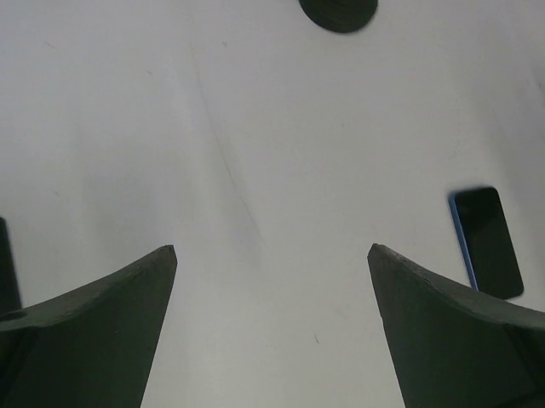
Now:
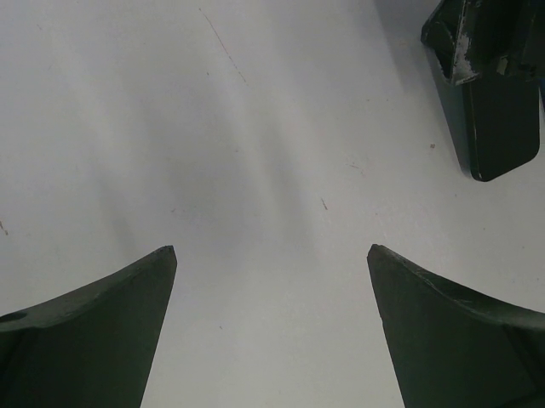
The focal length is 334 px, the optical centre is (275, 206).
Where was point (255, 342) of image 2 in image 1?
out of view
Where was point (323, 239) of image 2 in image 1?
[314, 366]
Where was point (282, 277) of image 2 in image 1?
[282, 397]
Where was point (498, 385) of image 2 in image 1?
on the gripper
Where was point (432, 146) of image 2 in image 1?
hidden
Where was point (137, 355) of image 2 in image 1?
on the gripper
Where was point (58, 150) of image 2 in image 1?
hidden
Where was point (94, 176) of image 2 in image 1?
hidden
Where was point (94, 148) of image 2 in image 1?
hidden
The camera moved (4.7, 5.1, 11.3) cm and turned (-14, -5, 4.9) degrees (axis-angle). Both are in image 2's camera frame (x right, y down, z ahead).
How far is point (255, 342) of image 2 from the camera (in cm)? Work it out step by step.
In image 1: out of view, so can't triangulate
Estimated depth ~ 26.8 cm
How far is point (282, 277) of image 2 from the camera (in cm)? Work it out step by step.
In image 1: (282, 397)
Lens distortion: small
Without the rotation = (282, 397) rotated by (14, 5, -4.9) degrees = (321, 299)
Parallax in x = 321 - 282 = 39 px
Pixels from centre = 321 - 275 = 46 px
Depth = (focal length * move right - pixels from centre * move ahead) / parallax = (334 * 4.7 - 46 * 11.3) / 39 = (1569.8 - 519.8) / 39 = 1050 / 39 = 26.9 cm
